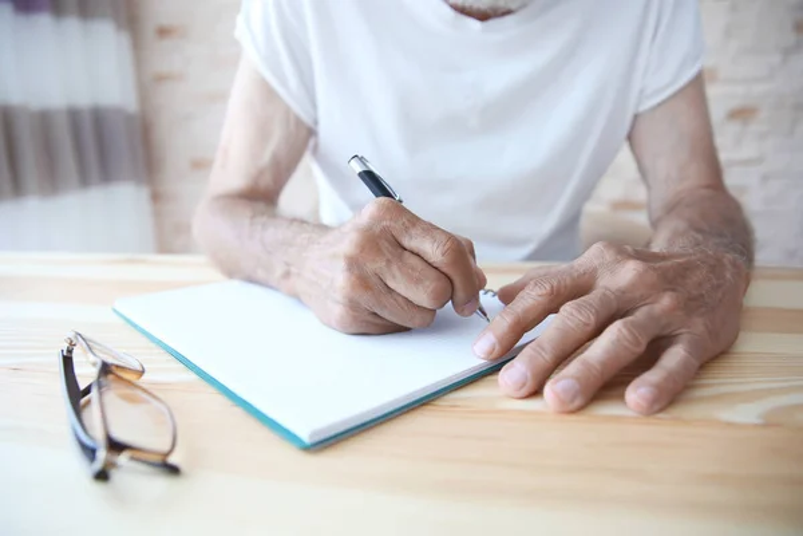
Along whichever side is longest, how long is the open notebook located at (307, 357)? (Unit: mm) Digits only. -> 264
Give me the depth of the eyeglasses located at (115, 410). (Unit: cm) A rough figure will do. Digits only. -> 39
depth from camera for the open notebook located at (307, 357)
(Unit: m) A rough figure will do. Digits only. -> 0.47
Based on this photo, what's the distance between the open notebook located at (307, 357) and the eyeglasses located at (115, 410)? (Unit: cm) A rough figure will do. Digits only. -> 13
